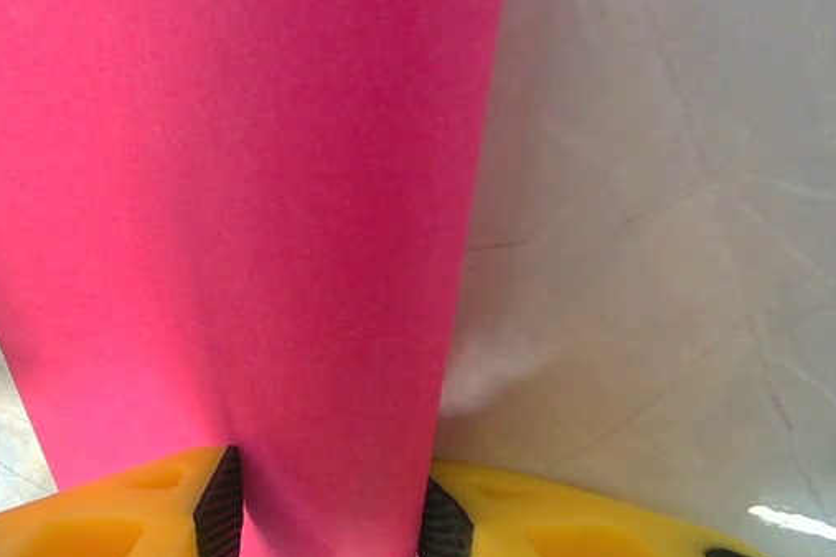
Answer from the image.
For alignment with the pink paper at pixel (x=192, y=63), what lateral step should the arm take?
left 0.6 inches
